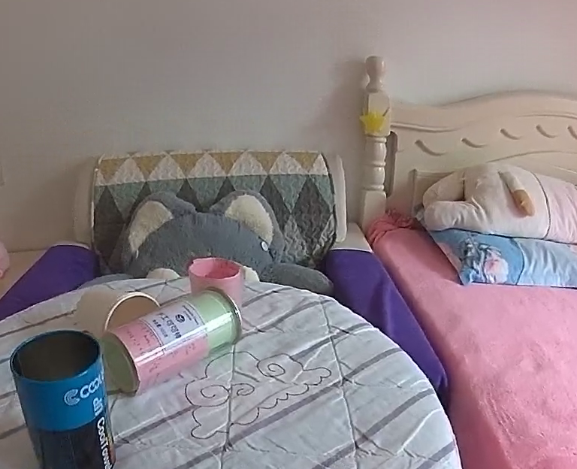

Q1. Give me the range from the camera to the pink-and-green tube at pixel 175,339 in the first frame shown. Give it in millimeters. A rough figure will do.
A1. About 412 mm.

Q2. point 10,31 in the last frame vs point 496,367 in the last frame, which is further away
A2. Point 10,31 in the last frame.

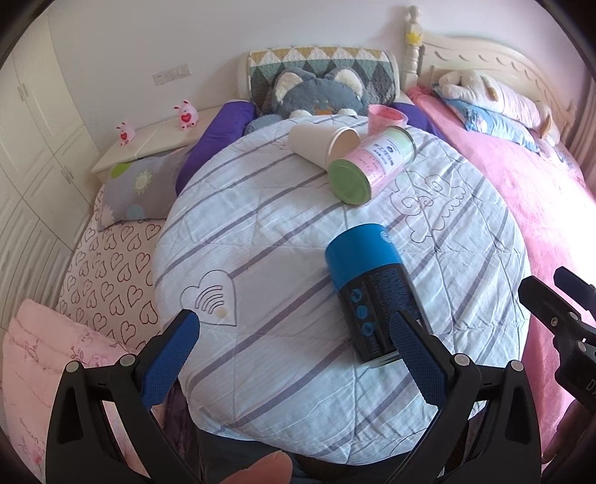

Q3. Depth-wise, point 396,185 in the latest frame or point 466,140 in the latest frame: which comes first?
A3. Point 396,185 in the latest frame.

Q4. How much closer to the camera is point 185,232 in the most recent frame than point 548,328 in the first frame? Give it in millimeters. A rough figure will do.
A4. 627 mm.

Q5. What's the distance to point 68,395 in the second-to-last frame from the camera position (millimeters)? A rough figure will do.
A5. About 262 mm.

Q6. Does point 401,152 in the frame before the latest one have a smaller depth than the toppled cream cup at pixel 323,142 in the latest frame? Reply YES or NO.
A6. NO.

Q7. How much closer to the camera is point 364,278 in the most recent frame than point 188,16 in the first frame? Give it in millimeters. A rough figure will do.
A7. 1114 mm.

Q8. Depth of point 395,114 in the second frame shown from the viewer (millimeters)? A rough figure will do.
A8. About 312 mm.

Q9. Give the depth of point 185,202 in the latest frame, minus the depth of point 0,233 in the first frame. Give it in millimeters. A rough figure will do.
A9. -1107 mm.

